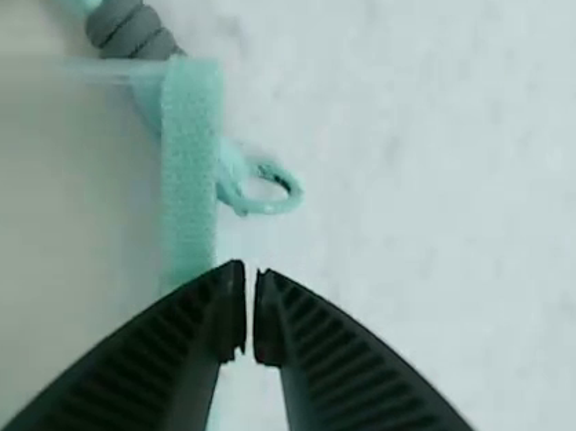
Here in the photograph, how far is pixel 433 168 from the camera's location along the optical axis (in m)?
0.161

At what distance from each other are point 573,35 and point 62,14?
0.414 feet

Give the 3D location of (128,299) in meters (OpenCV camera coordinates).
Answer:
(-0.040, 0.021, 0.158)

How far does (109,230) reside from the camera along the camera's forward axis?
0.158 meters

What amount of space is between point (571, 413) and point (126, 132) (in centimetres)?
14.7

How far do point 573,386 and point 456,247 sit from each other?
56 mm

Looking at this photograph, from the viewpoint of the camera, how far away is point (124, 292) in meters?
0.158

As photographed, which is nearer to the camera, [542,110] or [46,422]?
[46,422]

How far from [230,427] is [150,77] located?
95 mm

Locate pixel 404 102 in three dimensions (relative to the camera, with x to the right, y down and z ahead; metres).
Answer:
(0.029, -0.029, 0.156)

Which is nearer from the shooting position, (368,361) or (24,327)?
(368,361)

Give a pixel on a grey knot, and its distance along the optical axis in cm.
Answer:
(135, 30), 14.1 cm

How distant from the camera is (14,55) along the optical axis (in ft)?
0.473

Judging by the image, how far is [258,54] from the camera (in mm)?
150

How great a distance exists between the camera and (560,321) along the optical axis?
17.6 centimetres

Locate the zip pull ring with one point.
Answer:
[266, 189]

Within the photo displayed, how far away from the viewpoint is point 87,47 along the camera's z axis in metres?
0.146

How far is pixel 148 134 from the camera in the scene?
0.153 metres
